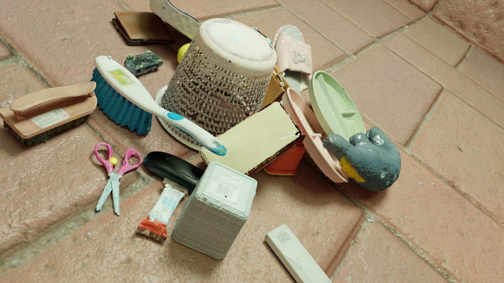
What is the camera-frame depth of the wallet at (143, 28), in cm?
87.0
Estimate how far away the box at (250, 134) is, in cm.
62.5
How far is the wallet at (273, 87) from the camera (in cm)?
83.4
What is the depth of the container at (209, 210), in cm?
53.7
